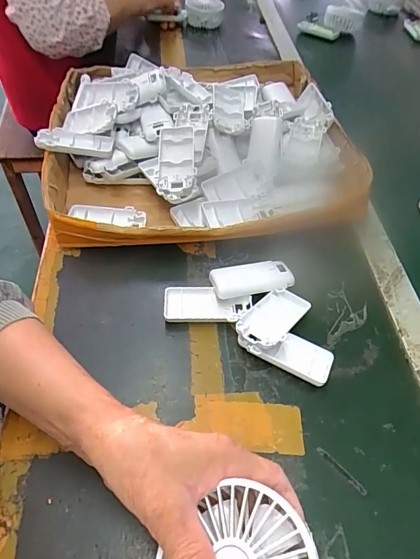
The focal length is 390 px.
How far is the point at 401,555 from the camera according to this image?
0.314 m

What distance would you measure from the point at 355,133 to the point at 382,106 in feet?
0.295

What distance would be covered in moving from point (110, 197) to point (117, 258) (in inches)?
3.95

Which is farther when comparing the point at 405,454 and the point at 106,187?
the point at 106,187

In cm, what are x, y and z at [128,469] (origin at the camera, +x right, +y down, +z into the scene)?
(-4.6, 10.8, 22.4)

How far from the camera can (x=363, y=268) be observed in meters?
0.479

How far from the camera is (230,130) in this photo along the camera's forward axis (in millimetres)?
537

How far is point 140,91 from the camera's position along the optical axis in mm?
552

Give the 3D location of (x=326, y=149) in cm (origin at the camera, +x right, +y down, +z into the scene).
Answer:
(16.7, -18.6, 56.5)

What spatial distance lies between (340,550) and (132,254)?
1.188 ft

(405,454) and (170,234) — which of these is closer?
(405,454)

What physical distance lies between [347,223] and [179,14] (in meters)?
0.647

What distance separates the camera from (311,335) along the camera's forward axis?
424 mm

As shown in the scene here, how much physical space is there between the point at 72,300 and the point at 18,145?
0.635 meters

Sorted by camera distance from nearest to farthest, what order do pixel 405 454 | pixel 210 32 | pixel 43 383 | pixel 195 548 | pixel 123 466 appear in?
1. pixel 195 548
2. pixel 123 466
3. pixel 43 383
4. pixel 405 454
5. pixel 210 32

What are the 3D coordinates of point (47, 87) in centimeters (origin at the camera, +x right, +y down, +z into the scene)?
(-31.9, -37.7, 77.4)

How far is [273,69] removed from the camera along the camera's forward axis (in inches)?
26.29

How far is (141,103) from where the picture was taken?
1.792 feet

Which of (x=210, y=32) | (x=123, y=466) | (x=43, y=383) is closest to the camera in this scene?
(x=123, y=466)

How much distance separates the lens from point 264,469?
243 mm

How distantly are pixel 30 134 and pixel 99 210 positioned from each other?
512 mm

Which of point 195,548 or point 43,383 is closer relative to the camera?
point 195,548

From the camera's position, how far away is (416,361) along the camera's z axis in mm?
412
